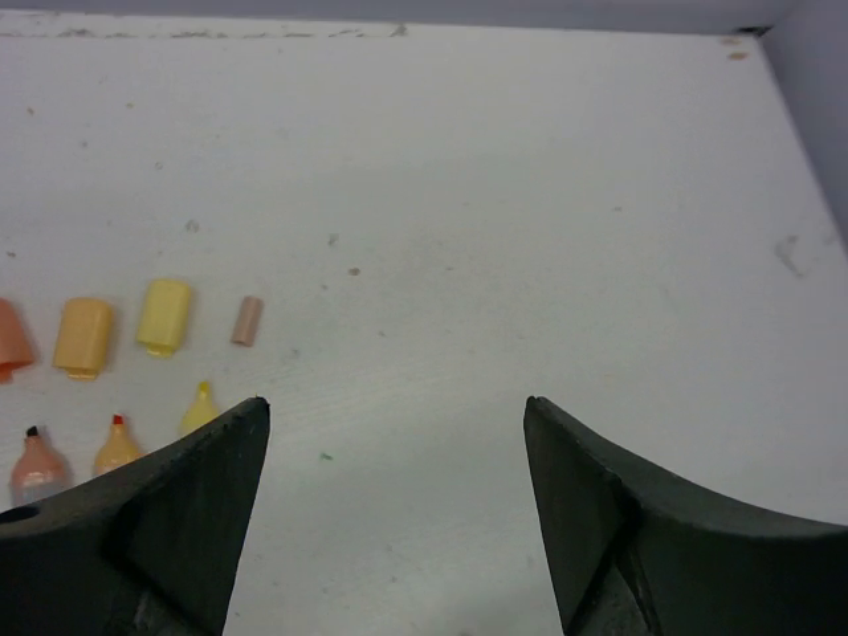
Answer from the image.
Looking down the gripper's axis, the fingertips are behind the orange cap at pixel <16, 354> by 8.8 cm.
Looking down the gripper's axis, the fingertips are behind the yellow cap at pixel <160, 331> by 11.2 cm.
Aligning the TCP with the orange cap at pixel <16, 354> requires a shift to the left.
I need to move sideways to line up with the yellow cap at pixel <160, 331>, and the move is 14.6 cm to the left.
